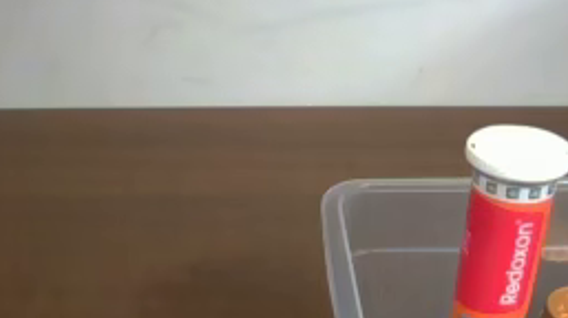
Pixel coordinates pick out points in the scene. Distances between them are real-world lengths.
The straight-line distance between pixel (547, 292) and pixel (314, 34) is 34.1 cm.
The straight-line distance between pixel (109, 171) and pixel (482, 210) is 34.1 cm.
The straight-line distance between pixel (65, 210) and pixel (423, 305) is 25.9 cm.
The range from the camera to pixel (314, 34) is 61.1 cm.
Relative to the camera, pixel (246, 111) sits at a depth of 62.5 cm.
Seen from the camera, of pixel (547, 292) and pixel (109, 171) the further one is pixel (109, 171).
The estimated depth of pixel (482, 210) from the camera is 24.8 cm.
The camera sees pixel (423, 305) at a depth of 32.6 cm.
